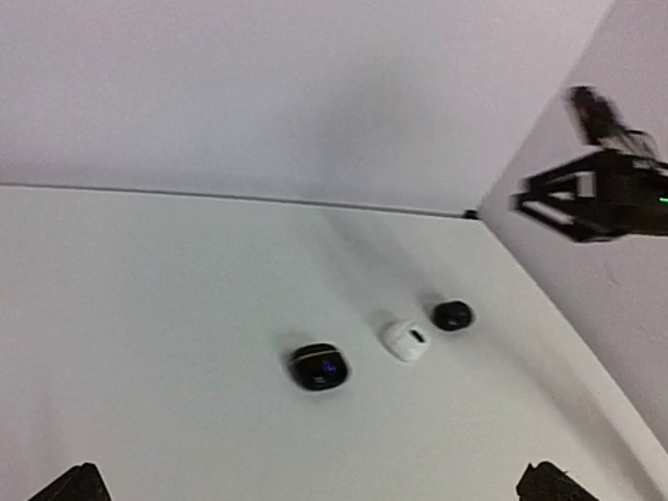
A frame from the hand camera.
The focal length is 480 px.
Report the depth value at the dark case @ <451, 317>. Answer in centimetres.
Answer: Close to 58 cm.
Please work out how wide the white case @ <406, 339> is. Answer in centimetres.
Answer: It's about 5 cm across.
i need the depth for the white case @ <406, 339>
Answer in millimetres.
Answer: Roughly 512 mm.
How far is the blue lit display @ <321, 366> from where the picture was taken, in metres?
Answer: Depth: 0.43 m.
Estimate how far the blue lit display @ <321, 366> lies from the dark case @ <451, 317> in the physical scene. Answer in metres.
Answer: My estimate is 0.23 m.
